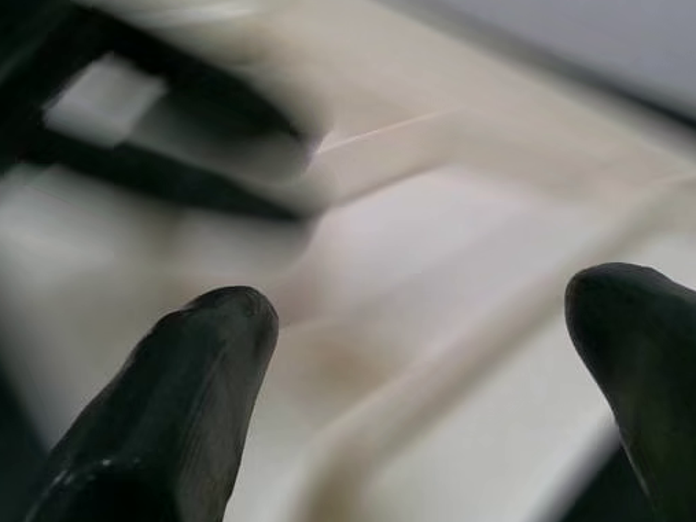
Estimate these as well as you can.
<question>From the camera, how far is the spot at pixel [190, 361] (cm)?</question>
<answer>6.9cm.</answer>
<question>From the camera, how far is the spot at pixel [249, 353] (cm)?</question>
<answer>8.8cm.</answer>
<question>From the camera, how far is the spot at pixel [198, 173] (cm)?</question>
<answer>13.6cm.</answer>
